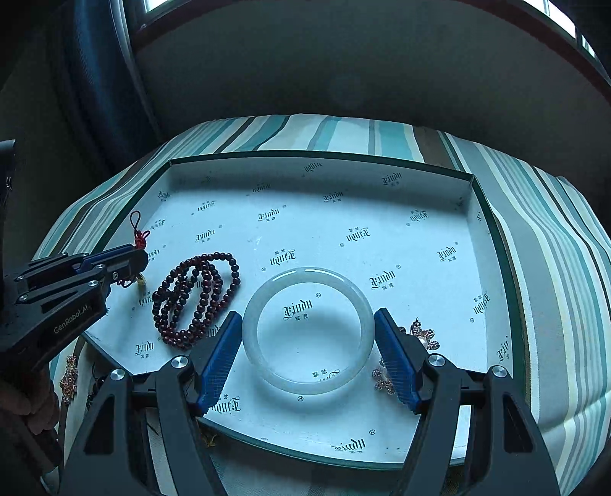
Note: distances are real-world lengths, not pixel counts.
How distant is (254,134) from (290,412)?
1.275 feet

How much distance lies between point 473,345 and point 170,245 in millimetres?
254

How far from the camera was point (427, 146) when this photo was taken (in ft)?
0.946

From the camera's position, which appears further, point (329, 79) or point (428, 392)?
point (329, 79)

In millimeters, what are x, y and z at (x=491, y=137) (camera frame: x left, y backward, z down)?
(-519, -443, -334)

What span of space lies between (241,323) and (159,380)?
58mm

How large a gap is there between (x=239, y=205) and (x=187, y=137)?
0.337 m

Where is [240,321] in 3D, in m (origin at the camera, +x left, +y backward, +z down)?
(0.035, -0.114, 0.034)

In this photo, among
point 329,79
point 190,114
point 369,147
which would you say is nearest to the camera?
point 369,147

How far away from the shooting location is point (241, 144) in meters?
0.331

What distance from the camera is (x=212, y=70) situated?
1.601 feet

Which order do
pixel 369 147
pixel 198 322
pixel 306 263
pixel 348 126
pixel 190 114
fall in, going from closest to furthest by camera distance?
pixel 198 322
pixel 306 263
pixel 369 147
pixel 348 126
pixel 190 114

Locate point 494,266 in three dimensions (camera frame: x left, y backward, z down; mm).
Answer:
(-129, -124, 8)

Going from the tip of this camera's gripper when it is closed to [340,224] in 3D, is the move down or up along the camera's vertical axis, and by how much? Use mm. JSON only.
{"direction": "up", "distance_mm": 61}

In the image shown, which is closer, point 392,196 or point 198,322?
point 198,322

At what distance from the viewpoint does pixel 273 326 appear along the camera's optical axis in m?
0.139

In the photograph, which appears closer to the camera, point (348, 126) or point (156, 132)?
point (348, 126)

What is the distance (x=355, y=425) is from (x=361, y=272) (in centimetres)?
9.9

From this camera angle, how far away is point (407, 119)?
50.8cm

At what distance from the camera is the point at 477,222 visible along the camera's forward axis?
154 millimetres

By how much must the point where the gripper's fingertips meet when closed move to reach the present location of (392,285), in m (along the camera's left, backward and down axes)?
(-0.055, -0.018, -0.016)

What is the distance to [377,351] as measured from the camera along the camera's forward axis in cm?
12.3

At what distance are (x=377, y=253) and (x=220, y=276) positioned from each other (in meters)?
0.116

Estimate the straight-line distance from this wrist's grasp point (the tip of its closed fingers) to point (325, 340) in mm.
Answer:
16

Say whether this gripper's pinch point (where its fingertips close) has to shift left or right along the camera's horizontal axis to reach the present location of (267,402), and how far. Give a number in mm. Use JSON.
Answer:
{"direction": "left", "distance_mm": 24}

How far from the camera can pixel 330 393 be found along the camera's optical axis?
11.1 cm

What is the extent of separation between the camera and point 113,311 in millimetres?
151
